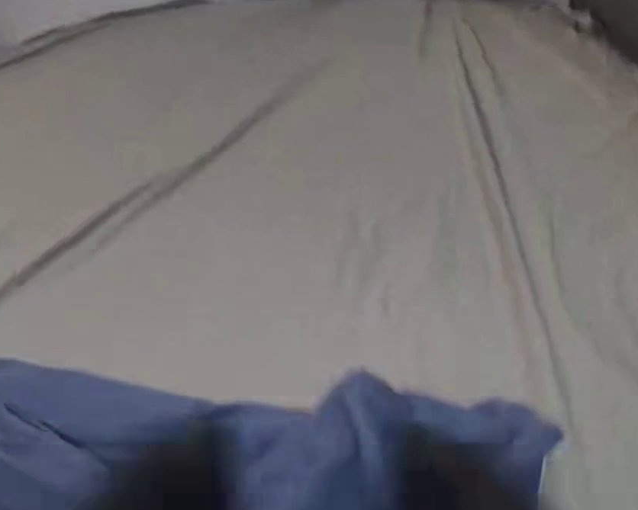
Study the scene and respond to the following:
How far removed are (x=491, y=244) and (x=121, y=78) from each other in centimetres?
87.5

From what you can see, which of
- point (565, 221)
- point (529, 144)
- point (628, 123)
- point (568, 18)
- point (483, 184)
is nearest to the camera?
point (565, 221)

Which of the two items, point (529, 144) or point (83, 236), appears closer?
point (83, 236)

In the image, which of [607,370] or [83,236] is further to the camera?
[83,236]

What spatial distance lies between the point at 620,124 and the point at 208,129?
76.1 centimetres

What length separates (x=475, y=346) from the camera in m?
0.37

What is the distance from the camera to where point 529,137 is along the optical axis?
25.00 inches

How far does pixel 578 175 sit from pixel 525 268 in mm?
238

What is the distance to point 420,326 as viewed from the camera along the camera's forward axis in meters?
0.39

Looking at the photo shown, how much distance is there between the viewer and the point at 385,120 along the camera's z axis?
675mm

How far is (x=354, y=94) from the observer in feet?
2.48

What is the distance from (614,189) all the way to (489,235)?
252mm

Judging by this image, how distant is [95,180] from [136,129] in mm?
153

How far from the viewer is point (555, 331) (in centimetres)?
37.8

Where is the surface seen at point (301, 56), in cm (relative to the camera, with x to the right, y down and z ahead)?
(-3.7, -44.5, 91.0)

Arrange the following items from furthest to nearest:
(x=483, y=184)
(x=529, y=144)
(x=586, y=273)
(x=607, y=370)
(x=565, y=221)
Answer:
(x=529, y=144) > (x=483, y=184) > (x=565, y=221) > (x=586, y=273) > (x=607, y=370)

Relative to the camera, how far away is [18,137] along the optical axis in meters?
0.73

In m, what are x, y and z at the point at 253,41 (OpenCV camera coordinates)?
(-0.165, -0.546, 1.019)

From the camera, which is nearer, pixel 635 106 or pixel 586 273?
pixel 586 273

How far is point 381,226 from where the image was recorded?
19.45 inches

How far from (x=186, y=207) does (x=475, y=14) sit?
110.3cm

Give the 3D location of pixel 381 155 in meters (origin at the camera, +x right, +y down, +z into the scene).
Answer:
(0.088, -0.140, 0.602)

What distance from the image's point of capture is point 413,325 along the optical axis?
0.40 m
